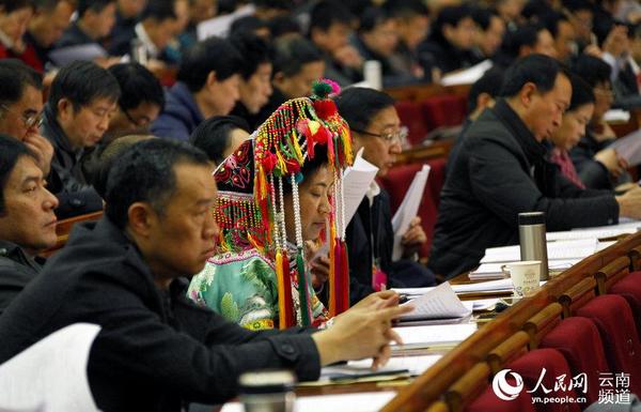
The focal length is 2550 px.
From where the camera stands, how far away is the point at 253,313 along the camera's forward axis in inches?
203

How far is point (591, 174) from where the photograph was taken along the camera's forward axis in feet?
33.8

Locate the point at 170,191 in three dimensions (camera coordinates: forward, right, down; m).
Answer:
(4.09, -0.24, -0.02)

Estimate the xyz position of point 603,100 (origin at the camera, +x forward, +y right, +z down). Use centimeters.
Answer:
(1164, 129, -48)

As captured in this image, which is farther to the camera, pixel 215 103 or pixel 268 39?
pixel 268 39

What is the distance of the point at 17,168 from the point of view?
17.6 feet

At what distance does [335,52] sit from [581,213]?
26.3 feet

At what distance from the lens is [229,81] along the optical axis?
1030cm

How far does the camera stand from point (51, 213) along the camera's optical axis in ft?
17.9

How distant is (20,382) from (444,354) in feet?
2.92

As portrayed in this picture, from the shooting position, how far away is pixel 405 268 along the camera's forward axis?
27.0ft

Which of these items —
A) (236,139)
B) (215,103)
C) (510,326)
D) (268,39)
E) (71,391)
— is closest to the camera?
(71,391)

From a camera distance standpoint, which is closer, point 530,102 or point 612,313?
point 612,313

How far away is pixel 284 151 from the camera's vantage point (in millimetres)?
5355

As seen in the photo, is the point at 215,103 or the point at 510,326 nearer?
the point at 510,326

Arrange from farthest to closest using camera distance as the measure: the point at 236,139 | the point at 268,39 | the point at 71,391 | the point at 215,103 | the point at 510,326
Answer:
the point at 268,39, the point at 215,103, the point at 236,139, the point at 510,326, the point at 71,391

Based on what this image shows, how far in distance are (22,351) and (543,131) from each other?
4850mm

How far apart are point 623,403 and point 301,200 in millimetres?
986

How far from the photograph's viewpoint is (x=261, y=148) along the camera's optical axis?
5.36 m

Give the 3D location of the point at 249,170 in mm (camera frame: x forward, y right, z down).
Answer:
(5453, -152, -75)

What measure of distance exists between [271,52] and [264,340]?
8315mm

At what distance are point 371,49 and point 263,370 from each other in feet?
45.1

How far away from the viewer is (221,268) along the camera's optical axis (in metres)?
5.25
